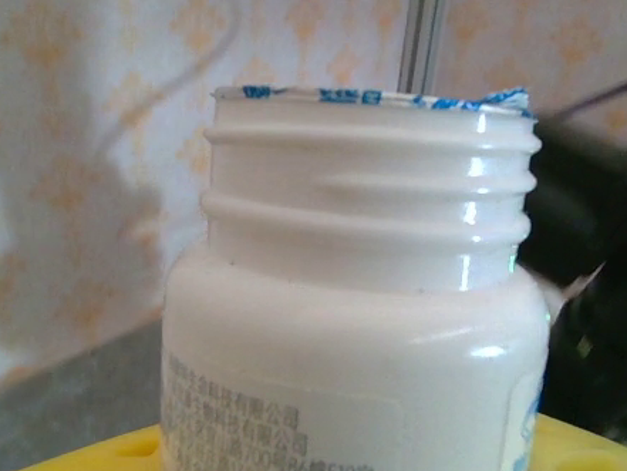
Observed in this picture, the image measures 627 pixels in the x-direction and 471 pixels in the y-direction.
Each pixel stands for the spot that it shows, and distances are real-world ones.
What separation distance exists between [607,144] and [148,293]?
0.478 meters

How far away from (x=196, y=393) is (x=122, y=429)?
454 millimetres

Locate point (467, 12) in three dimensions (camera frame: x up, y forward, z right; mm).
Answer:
(287, 710, 198)

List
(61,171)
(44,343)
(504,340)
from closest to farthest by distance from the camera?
(504,340) < (61,171) < (44,343)

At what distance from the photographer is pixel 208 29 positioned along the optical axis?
0.530 meters

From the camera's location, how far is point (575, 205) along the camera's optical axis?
9.50 inches

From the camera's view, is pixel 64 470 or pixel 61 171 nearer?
pixel 64 470

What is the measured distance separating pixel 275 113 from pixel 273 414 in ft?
0.090

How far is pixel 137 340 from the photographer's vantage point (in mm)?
557

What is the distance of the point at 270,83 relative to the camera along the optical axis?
0.614m

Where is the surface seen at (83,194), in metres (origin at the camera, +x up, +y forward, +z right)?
(0.037, 0.501, -0.205)

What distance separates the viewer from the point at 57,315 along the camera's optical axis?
52.7cm

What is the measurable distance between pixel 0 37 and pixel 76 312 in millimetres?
255

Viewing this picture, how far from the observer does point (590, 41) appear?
621 millimetres

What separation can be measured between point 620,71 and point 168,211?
517mm

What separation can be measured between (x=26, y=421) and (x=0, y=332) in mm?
84

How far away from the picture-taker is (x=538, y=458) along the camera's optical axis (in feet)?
0.225

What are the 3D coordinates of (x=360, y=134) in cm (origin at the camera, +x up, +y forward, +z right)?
(0.9, 5.0, 0.4)

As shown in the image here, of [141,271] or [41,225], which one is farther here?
[141,271]

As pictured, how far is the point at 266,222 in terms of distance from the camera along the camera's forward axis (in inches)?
2.06

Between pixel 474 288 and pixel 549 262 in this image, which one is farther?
pixel 549 262

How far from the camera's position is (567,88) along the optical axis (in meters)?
0.654

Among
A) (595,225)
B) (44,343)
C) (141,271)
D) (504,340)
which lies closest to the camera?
(504,340)
